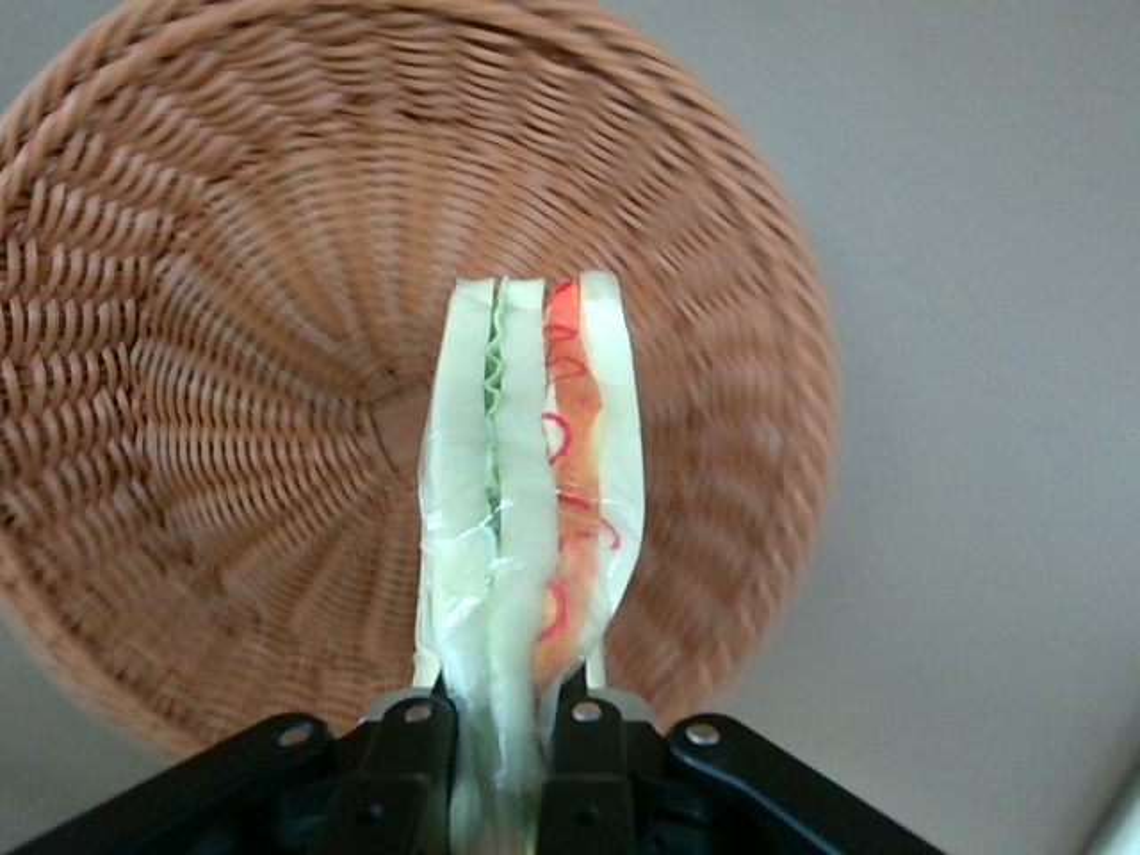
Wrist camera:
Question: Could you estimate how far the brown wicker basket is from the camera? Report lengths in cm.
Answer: I'd say 25.1 cm.

